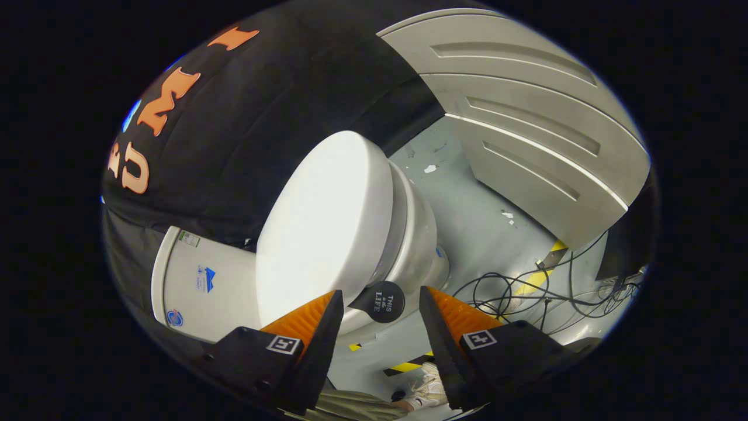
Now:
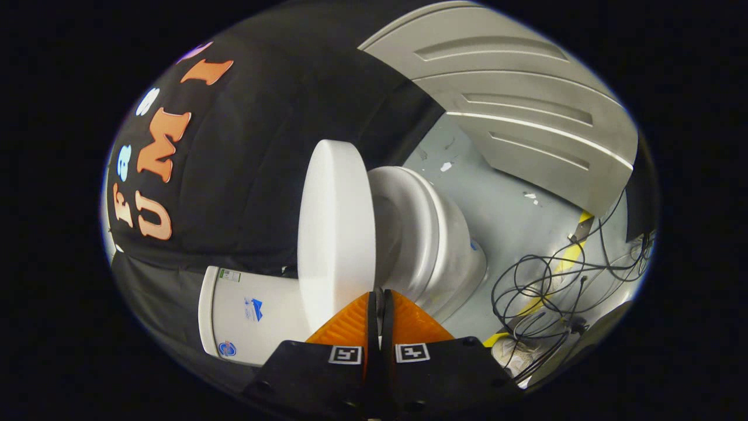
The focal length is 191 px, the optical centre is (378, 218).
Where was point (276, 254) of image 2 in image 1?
[242, 224]
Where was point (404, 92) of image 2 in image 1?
[410, 87]
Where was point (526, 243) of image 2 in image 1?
[490, 260]
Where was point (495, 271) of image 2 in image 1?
[455, 282]
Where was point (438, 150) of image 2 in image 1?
[427, 151]
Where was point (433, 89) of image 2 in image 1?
[439, 87]
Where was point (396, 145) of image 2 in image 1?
[386, 139]
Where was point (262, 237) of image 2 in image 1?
[231, 206]
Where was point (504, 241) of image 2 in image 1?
[469, 254]
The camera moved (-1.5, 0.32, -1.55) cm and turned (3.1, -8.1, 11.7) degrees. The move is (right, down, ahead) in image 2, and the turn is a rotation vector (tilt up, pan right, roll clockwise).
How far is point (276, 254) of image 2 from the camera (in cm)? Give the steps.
In image 1: (242, 224)
Lens distortion: too large to triangulate
Depth ≈ 110.5 cm
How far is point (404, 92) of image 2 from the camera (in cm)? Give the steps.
In image 1: (410, 87)
Lens distortion: too large to triangulate
Depth ≈ 77.6 cm
